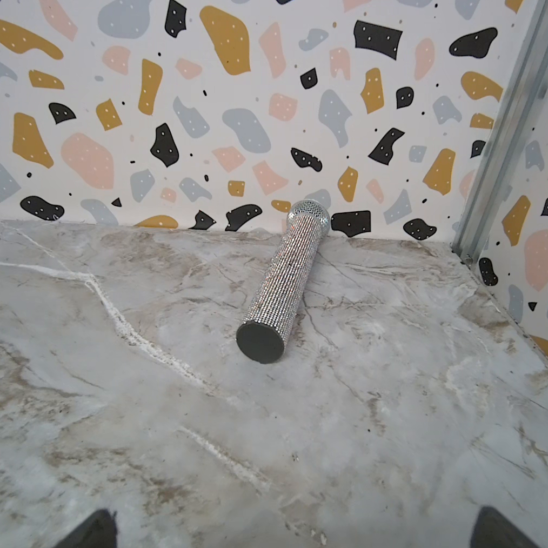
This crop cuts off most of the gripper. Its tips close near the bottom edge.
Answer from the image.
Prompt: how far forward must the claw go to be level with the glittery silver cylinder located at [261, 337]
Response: Roughly 17.3 centimetres.

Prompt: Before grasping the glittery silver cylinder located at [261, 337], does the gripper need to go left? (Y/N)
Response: Y.

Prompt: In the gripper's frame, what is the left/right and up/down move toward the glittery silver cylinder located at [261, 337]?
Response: 2.2 centimetres to the left; 4.5 centimetres down.

